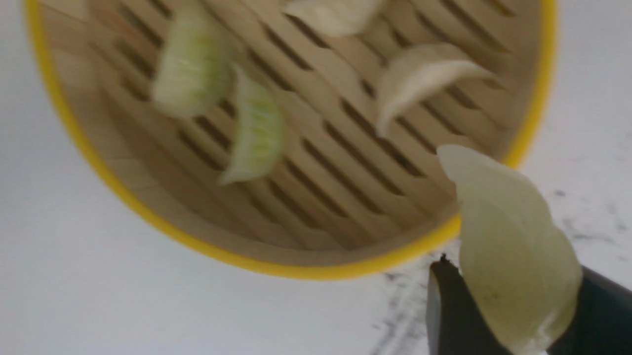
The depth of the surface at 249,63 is twenty-three centimetres.
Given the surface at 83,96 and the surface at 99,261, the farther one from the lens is the surface at 99,261.
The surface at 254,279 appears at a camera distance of twenty-six centimetres.
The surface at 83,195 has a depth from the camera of twenty-seven centimetres.
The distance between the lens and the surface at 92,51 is twenty-four centimetres.
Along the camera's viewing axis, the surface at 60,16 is twenty-three centimetres out.
